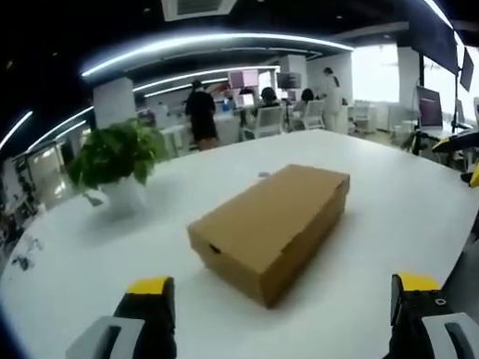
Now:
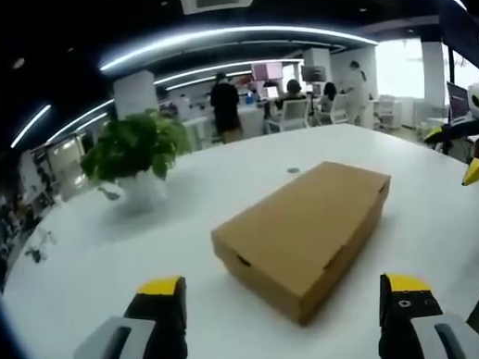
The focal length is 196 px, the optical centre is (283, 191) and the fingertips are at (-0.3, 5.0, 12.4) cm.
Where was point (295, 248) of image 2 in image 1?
[257, 236]
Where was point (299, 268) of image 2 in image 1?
[261, 251]
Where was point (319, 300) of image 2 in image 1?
[282, 282]
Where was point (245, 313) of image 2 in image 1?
[219, 300]
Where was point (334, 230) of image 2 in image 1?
[293, 221]
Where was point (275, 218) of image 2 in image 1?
[242, 213]
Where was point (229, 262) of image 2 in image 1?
[203, 253]
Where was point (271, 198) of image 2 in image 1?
[239, 197]
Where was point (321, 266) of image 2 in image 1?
[279, 249]
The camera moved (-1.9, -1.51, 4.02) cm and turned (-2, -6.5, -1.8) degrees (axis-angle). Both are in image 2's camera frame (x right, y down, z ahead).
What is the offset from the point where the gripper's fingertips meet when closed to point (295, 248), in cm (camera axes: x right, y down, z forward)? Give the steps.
Same point in image 1: (257, 236)
Lens distortion: small
With the camera's turn undone = (257, 236) rotated by (2, 6.5, 1.8) degrees = (278, 228)
Disparity in y = 228 − 248 = -20 px
Pixels from centre = 228 − 191 = 37 px
Depth = (focal length × move down − pixels from centre × move ahead) / disparity = (196 × (-1.51) − 37 × 4.02) / (-20) = (-295.96 − 148.74) / (-20) = -444.7 / (-20) = 22.2 cm
Right of the camera = (x − centre x) × depth / focal length = (295 − 283) × 22.2 / 196 = 1.4 cm
Down from the camera = (y − centre y) × depth / focal length = (248 − 191) × 22.2 / 196 = 6.5 cm
From the fingertips = (right, down, depth) − fingertips = (1.4, 6.5, 22.2) − (-0.3, 5.0, 12.4) = (1.7, 1.5, 9.8) cm
Between the fingers? no
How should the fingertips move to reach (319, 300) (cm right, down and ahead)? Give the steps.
Same point in image 1: (282, 282)
Lens distortion: too large to triangulate
Estimated depth ≈ 21.6 cm
Right of the camera ≈ 4.5 cm
Down from the camera ≈ 13.6 cm
From the fingertips = (right, down, depth) − fingertips = (4.5, 13.6, 21.6) − (-0.3, 5.0, 12.4) = (4.8, 8.6, 9.2) cm
Between the fingers? no
